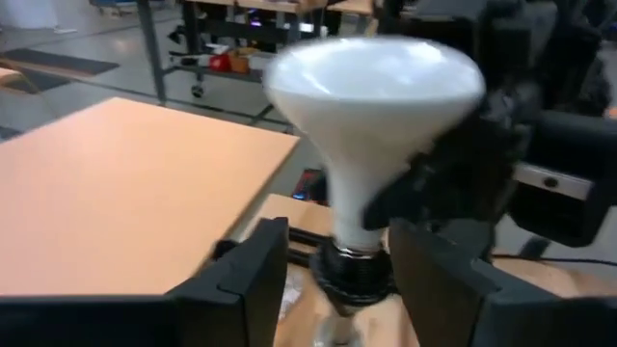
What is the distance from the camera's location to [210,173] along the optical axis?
0.745 meters

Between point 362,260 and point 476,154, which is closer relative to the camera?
point 476,154

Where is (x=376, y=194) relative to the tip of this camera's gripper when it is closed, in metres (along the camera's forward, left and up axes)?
(0.058, -0.025, 0.009)

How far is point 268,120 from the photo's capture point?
2.392 meters

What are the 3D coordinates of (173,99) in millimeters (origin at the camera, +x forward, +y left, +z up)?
(2521, 1120, 622)

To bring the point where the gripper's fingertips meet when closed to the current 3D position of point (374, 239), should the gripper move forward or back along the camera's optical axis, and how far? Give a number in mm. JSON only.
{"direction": "forward", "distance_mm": 74}

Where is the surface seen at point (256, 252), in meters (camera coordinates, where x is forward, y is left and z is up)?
(0.077, 0.013, -0.019)

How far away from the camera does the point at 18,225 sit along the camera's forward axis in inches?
22.53

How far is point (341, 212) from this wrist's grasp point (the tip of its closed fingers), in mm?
68

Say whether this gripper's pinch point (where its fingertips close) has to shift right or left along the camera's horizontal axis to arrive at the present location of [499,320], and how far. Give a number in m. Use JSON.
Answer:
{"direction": "right", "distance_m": 0.022}

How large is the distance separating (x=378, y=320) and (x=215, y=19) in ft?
7.897

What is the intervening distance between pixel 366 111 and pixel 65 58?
13.228ft

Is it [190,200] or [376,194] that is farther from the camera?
[190,200]

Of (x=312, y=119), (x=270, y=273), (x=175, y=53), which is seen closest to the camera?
(x=270, y=273)

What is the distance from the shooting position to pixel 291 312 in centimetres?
48.7

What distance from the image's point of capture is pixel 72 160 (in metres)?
0.740

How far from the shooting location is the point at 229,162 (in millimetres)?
785

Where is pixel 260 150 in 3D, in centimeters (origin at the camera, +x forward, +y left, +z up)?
(83.8, 13.5, 6.8)

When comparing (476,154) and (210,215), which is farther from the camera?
(210,215)

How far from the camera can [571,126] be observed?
0.542 ft

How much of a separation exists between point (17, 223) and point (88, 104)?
216.7 centimetres

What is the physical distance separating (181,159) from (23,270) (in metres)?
0.369

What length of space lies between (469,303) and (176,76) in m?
3.256

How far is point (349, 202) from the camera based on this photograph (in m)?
0.172

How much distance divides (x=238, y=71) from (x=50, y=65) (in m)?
2.076

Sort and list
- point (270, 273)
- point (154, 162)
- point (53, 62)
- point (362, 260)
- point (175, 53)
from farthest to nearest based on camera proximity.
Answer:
point (53, 62), point (175, 53), point (154, 162), point (362, 260), point (270, 273)

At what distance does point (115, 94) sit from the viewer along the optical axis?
251.2 cm
